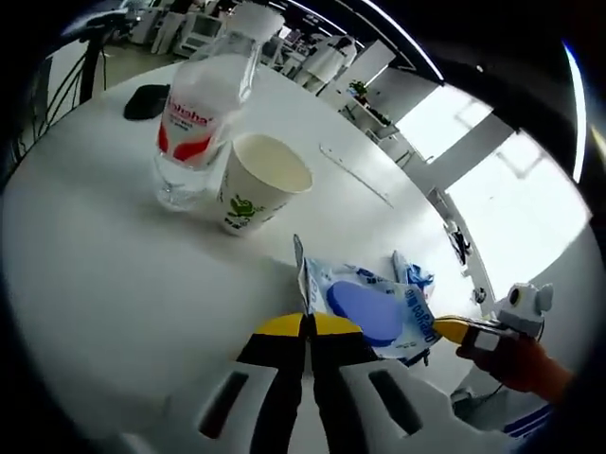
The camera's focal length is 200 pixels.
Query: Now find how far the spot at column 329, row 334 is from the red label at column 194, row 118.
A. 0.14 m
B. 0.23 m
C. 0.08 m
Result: A
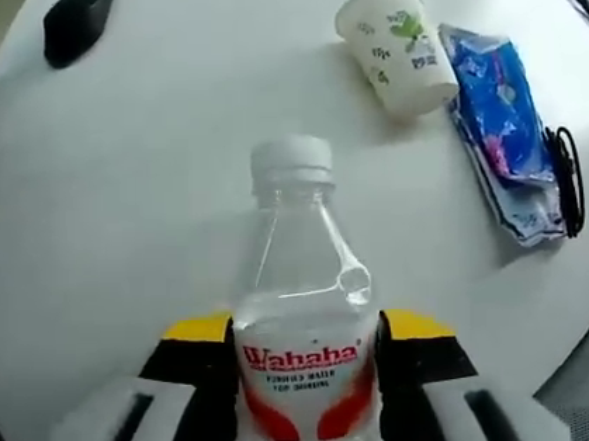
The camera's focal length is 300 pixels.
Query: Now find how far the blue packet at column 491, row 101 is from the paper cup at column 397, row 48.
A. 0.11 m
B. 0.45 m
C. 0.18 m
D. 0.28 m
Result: A
